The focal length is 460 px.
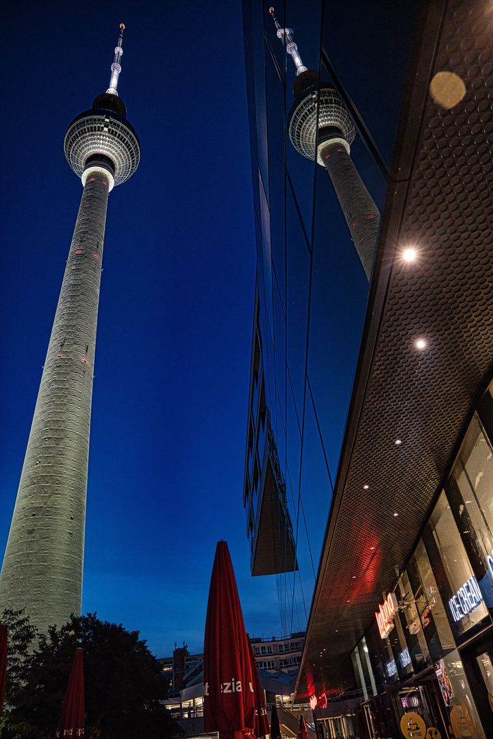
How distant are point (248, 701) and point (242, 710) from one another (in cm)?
71

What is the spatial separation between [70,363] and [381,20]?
30413 millimetres

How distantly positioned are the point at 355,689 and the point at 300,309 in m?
23.0

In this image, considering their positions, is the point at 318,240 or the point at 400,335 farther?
the point at 318,240

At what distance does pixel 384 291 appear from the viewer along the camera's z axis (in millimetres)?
4410

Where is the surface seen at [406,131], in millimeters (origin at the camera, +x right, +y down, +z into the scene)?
(1104, -1648, 3172)

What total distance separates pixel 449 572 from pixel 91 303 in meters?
32.1

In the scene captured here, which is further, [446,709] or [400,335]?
[446,709]

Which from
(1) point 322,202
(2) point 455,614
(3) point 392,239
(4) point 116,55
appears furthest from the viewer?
(4) point 116,55

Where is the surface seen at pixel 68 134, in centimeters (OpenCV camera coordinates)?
(-2019, -2672, 5219)

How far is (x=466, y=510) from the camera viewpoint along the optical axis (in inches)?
289

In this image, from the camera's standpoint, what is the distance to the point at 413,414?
630 centimetres

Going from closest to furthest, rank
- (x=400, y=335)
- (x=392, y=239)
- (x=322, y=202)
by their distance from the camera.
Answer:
(x=392, y=239) → (x=400, y=335) → (x=322, y=202)

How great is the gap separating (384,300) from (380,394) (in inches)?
64.8

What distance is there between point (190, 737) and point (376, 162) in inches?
900

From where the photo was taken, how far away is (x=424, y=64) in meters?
2.82

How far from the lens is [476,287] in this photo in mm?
4582

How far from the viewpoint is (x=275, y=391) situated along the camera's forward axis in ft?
54.7

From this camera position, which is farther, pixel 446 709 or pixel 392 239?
pixel 446 709

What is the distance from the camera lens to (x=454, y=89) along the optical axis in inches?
118

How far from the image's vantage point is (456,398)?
6234 millimetres

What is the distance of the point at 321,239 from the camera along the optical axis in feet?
20.8

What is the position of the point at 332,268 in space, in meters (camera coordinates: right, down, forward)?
(1.12, -1.32, 5.99)
